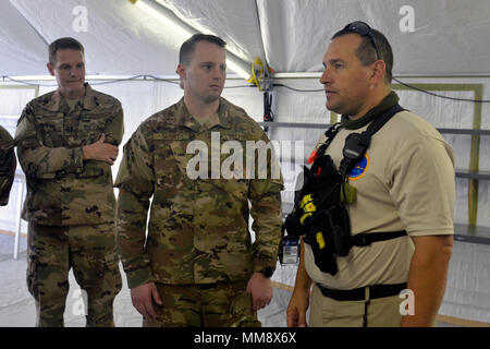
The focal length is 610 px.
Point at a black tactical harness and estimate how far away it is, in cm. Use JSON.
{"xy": [332, 200], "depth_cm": 190.7}
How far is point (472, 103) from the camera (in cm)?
328.6
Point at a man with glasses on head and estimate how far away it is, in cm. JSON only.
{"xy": [379, 201], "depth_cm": 183.4}
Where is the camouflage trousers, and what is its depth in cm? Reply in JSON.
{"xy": [204, 307], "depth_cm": 219.4}
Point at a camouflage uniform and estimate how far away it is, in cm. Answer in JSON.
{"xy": [70, 202], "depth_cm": 267.8}
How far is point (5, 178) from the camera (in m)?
2.751
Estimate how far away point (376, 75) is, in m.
1.923
